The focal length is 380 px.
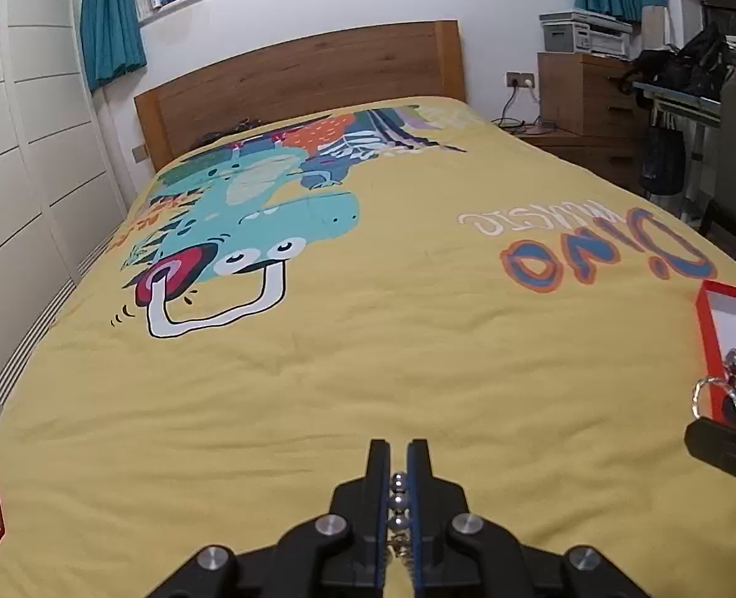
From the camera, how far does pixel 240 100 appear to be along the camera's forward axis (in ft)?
5.03

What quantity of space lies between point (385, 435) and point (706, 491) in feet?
0.91

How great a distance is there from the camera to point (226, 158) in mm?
1317

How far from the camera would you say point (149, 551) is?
234 millimetres

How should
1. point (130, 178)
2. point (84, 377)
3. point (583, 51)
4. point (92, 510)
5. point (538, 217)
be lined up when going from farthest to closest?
1. point (130, 178)
2. point (583, 51)
3. point (538, 217)
4. point (84, 377)
5. point (92, 510)

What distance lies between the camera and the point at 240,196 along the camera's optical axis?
38.07 inches

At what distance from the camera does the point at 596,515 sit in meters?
0.20

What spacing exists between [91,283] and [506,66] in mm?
1997

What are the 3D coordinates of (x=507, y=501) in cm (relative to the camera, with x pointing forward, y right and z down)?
(22.8, 9.8, 14.1)

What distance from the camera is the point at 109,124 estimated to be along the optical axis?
148.4 centimetres

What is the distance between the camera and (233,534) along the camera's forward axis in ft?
0.80

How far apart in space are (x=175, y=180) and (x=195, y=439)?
4.192 feet

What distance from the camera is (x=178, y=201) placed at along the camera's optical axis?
3.607 ft

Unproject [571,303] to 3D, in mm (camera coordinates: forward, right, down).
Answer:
(384, 227, 0)

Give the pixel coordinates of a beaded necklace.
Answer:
(397, 512)

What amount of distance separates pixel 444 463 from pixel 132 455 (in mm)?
319

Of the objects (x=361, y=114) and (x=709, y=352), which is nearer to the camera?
(x=709, y=352)

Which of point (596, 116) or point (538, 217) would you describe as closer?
point (538, 217)
